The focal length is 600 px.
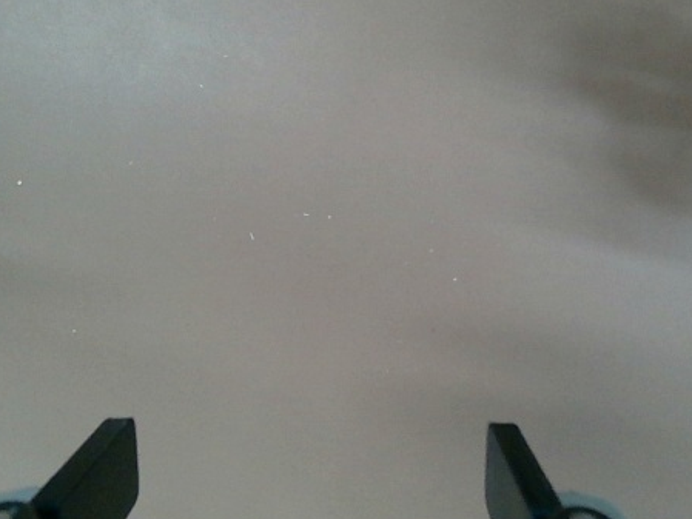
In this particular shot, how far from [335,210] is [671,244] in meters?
0.31

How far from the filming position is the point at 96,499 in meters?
0.13

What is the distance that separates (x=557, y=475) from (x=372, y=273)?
0.27m

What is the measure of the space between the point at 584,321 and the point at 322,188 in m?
0.28

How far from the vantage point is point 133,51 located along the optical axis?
525 millimetres

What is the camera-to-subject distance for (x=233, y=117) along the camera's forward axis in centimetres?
53.4

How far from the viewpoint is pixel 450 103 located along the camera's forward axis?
527mm

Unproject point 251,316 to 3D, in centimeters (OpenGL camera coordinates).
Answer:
(-8.8, -5.3, -56.8)

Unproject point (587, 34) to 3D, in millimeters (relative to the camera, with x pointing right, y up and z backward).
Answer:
(216, 200, -513)

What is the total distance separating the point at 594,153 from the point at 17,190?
1.741 feet

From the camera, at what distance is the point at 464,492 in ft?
1.96

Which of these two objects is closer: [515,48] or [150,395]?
[515,48]

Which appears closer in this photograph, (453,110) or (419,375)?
(453,110)

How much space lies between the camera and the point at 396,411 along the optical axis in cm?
58.2

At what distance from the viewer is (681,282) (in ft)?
1.81

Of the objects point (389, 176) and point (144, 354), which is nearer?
point (389, 176)

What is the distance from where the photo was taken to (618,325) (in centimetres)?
56.2

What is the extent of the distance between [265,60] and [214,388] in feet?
1.02

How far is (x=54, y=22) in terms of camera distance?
522mm

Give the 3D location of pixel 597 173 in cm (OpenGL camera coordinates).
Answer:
(23.0, 7.9, -53.6)

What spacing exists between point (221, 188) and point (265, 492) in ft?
0.98
